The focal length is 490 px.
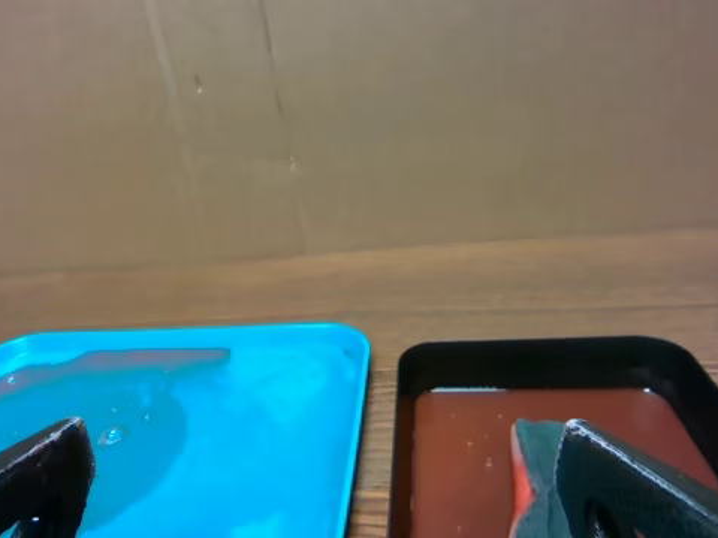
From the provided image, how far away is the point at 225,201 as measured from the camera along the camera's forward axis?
2.112ft

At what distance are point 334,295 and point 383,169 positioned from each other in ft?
0.565

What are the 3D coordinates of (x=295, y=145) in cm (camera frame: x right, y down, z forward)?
(-8.0, -15.4, 60.1)

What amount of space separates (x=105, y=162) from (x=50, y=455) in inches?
26.03

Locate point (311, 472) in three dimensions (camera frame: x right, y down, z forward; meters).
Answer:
(-0.031, 0.134, 0.318)

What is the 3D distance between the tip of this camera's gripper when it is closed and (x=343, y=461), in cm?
24.7

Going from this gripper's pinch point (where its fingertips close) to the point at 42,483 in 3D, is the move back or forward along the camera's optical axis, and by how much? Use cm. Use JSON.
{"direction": "back", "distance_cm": 2.1}

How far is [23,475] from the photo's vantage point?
0.069 m

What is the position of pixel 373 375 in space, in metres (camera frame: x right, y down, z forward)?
(0.011, 0.089, 0.407)

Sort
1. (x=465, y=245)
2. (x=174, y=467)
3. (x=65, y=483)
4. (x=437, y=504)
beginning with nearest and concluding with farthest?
(x=65, y=483), (x=437, y=504), (x=174, y=467), (x=465, y=245)

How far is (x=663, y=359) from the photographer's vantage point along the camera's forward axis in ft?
1.112

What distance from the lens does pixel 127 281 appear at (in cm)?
65.2

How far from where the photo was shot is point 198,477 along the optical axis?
0.324 m

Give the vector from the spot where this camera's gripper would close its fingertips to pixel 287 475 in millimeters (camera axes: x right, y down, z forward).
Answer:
(-40, 103, 224)

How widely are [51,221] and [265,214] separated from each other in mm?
337

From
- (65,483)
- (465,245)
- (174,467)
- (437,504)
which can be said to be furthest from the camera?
(465,245)

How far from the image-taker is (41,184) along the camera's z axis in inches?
26.21

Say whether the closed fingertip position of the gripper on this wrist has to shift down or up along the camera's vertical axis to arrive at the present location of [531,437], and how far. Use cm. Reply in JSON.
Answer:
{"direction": "down", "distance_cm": 6.6}

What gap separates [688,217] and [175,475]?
60.4 centimetres

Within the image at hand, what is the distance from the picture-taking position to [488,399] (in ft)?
1.185

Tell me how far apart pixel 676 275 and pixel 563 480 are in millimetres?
481

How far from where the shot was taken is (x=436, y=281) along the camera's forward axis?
54.4 cm

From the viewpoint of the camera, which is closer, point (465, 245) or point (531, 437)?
point (531, 437)

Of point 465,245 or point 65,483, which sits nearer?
point 65,483

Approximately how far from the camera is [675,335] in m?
0.412

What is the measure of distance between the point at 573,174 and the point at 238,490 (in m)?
0.493
